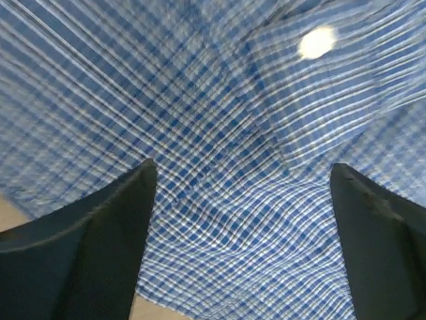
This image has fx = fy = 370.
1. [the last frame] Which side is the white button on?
right
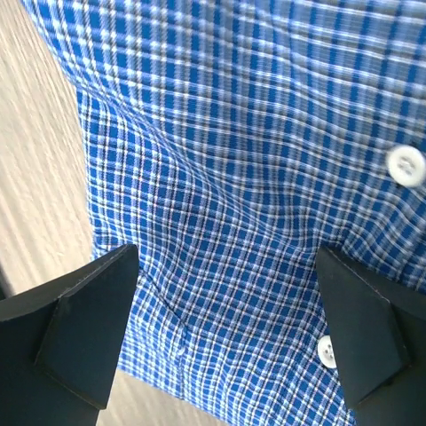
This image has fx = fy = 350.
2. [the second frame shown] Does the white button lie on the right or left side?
right
